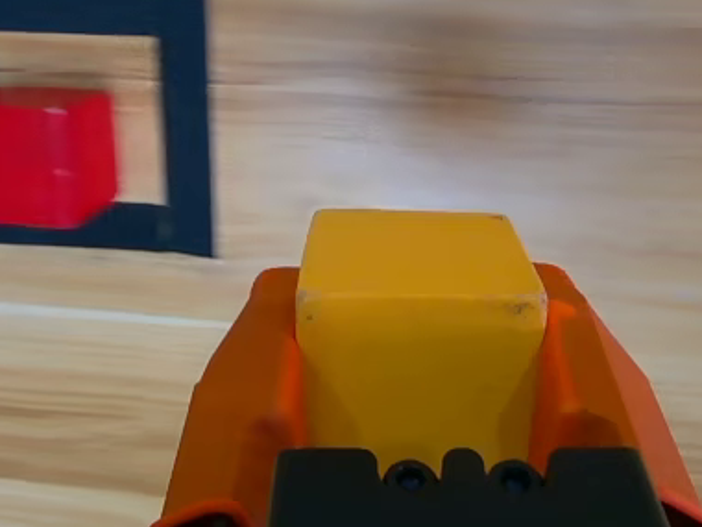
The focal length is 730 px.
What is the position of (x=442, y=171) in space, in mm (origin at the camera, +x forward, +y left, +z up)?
(261, -33, 33)

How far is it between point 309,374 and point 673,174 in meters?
0.18

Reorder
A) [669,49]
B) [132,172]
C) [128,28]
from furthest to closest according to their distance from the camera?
[132,172], [128,28], [669,49]

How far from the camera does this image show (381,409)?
123 millimetres

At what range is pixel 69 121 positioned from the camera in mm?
236

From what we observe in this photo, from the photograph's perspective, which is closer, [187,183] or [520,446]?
[520,446]

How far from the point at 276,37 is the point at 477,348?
0.17m

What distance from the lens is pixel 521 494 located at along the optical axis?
0.08 meters

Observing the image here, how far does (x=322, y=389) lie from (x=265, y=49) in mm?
164

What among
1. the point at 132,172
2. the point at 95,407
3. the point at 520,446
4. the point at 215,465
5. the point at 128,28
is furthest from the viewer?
the point at 95,407

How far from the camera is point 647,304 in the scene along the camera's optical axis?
271mm

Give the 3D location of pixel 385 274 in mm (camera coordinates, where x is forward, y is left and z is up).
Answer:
(121, -6, -2)

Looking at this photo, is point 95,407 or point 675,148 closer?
point 675,148

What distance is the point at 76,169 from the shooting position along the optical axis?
9.61 inches

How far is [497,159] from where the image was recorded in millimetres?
257

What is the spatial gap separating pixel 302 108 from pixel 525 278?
6.22 inches

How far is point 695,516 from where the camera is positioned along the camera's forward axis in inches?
3.47

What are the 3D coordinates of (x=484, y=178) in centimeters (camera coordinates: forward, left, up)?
(26.0, -4.9, 3.1)

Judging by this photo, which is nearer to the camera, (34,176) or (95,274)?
(34,176)

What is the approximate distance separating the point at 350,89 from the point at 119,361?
152 millimetres

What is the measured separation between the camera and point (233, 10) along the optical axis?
24.9 cm

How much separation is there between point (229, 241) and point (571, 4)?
150mm

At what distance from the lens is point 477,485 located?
7.9 cm
